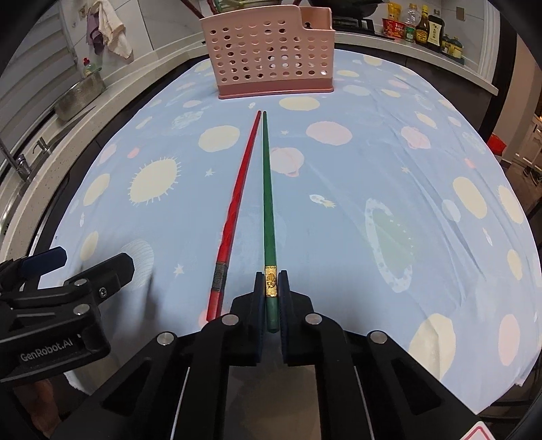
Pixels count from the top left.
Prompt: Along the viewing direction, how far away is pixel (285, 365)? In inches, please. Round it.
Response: 4 inches.

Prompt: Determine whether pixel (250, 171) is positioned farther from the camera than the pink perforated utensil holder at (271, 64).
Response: No.

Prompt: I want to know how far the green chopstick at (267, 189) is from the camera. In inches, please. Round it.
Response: 7 inches.

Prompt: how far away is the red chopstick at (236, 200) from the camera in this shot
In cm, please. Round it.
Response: 16 centimeters.

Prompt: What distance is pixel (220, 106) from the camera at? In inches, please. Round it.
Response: 10 inches.

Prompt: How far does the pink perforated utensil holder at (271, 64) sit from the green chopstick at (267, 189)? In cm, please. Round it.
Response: 21 centimeters.

